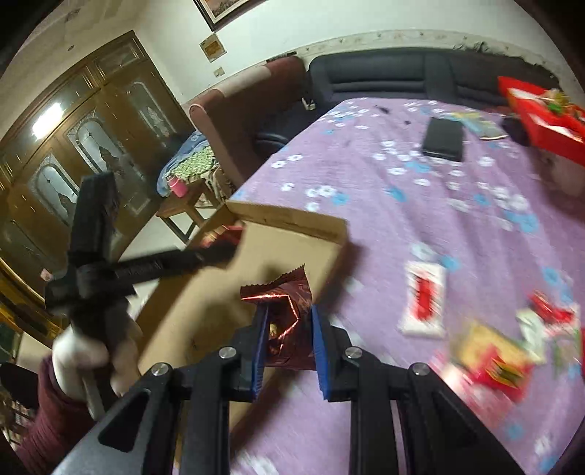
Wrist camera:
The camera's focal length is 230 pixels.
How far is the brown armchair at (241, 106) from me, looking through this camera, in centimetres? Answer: 114.5
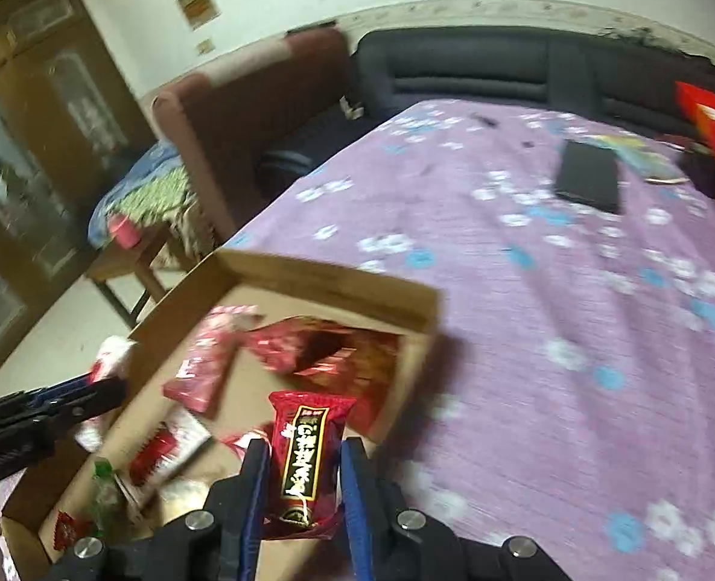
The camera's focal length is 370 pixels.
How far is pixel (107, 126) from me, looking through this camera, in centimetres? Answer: 240.6
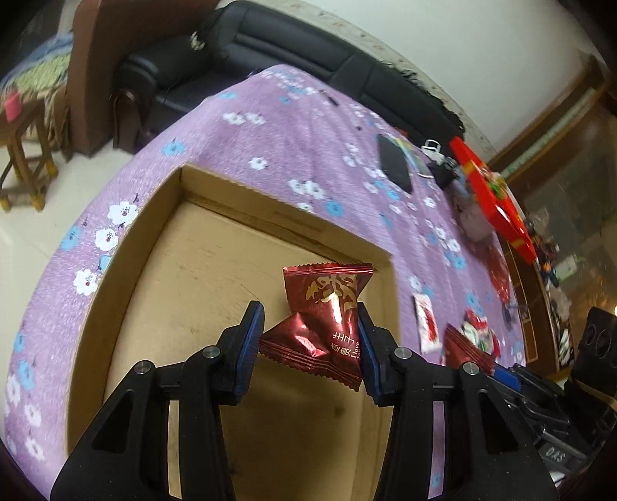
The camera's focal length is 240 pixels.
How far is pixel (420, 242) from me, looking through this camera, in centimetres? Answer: 33.3
